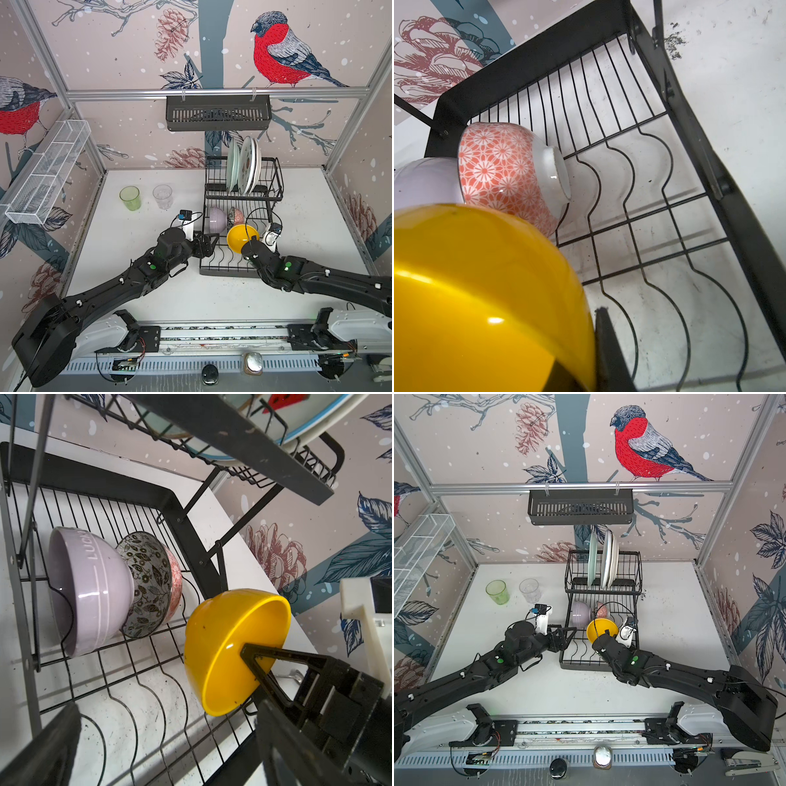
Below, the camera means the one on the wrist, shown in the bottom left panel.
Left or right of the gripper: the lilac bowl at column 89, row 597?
left
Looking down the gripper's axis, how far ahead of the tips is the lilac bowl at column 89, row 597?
3.4 in
